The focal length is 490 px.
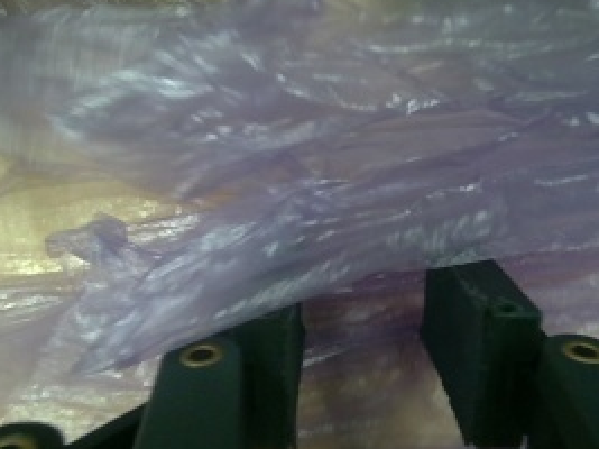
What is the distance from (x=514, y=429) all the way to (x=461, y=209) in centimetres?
5.3

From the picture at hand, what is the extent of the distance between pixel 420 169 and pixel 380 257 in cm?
2.6

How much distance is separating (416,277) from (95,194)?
0.084 m

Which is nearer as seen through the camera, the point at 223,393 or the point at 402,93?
the point at 223,393

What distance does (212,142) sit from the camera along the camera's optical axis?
12.8 cm

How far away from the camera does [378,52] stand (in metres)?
0.144

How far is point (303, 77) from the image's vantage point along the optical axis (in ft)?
0.454

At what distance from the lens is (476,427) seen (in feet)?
0.235

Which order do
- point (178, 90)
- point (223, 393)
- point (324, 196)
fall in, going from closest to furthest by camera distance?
point (223, 393)
point (324, 196)
point (178, 90)

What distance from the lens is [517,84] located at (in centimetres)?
13.6

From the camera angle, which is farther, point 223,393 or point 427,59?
point 427,59

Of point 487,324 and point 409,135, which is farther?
point 409,135

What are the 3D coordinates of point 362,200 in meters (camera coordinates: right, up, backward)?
(0.015, 0.005, -0.112)

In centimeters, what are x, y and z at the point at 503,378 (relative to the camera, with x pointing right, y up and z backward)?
(3.0, -2.3, -7.0)

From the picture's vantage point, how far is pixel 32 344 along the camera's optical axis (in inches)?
4.23

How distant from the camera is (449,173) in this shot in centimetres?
11.7

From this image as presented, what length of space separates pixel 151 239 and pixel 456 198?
0.071m

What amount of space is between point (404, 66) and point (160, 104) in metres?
0.070

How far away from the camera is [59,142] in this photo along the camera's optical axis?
0.128m

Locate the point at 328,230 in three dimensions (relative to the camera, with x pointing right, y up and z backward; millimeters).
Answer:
(6, -1, -107)

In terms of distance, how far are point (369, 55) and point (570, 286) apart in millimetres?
84

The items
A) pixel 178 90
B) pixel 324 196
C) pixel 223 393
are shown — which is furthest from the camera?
pixel 178 90

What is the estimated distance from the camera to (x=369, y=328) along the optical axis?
110 millimetres
